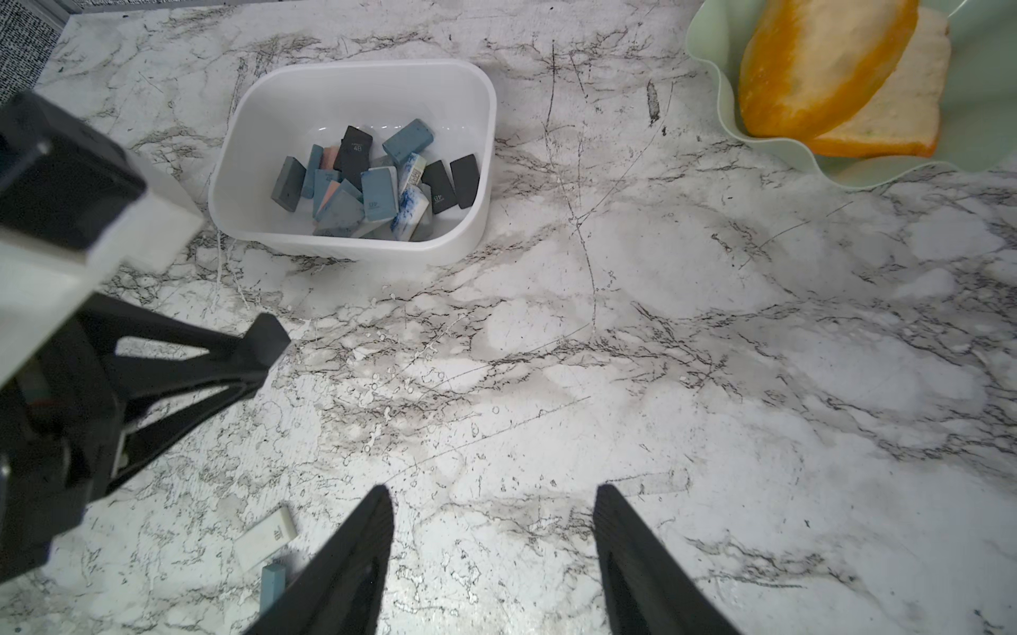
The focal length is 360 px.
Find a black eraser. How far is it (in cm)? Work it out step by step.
Pixel: (443, 194)
Edges: (430, 164), (446, 209)
Span in the image = √((446 − 430)² + (209 − 164)²) = 48 px
True span ≈ 4.6 cm
Depth = focal length × true span / span in the image = 360 × 4.6 / 48 = 34.5 cm
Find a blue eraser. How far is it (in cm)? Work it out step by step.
Pixel: (415, 137)
Edges: (390, 155), (427, 127)
Span in the image = √((427 − 390)² + (155 − 127)²) = 46 px
True span ≈ 4.6 cm
Depth = focal length × true span / span in the image = 360 × 4.6 / 46 = 36.0 cm
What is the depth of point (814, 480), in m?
0.25
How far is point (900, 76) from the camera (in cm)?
25.4
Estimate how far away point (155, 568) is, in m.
0.30
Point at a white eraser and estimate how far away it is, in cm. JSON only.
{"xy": [273, 532], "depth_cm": 28.7}
